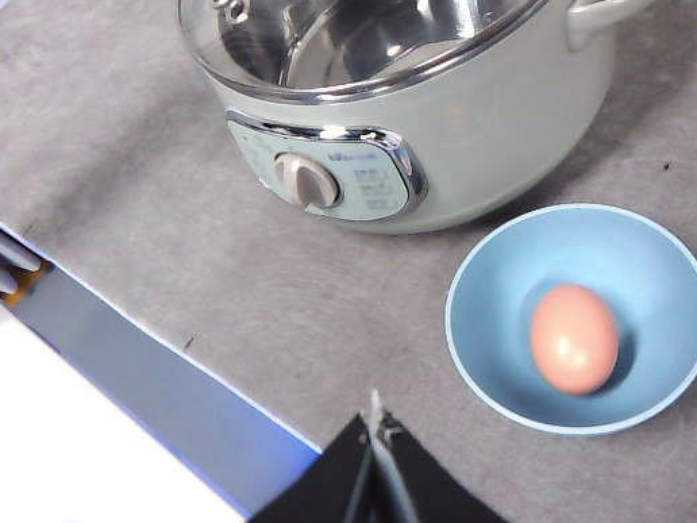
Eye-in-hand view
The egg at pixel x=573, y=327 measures 4.2 cm across.
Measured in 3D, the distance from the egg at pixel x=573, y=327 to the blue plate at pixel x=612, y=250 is 5.0 cm.
